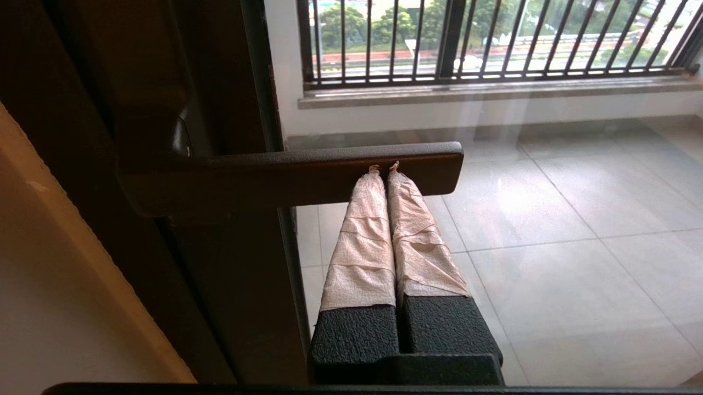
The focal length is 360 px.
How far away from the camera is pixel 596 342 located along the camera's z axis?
1.256m

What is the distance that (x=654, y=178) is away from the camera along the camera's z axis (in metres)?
1.886

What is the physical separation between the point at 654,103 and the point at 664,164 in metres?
0.486

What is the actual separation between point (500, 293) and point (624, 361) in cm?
44.5

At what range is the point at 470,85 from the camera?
79.25 inches

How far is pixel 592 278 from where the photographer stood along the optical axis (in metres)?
1.439

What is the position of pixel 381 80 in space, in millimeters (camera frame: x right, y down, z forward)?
(161, -668, 1932)

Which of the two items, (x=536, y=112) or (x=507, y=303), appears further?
(x=536, y=112)

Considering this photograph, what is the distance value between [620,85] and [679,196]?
76.0 centimetres

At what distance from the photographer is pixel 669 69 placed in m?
2.224

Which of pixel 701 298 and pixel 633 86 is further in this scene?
pixel 633 86

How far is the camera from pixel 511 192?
5.876 feet

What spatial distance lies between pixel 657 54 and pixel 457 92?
134.4 centimetres

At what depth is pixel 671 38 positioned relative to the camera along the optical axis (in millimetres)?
2114

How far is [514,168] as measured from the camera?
1908mm

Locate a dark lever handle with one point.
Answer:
(290, 176)

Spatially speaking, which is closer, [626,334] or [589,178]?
[626,334]

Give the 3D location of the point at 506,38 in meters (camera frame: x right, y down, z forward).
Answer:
(0.834, -0.890, 1.901)
